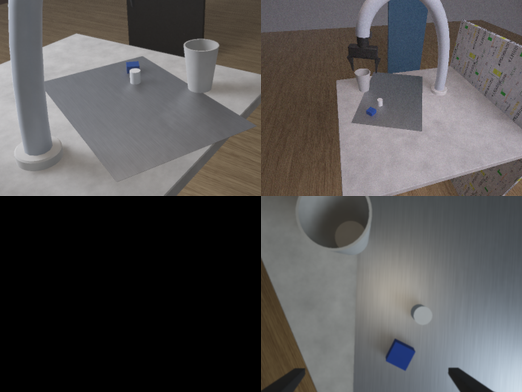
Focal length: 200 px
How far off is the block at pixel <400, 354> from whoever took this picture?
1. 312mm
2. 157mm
1
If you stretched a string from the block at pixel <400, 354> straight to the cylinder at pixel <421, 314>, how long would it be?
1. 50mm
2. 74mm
2
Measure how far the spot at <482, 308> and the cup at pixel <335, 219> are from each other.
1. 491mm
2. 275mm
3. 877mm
2
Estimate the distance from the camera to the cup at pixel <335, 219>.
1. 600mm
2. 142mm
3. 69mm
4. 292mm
4
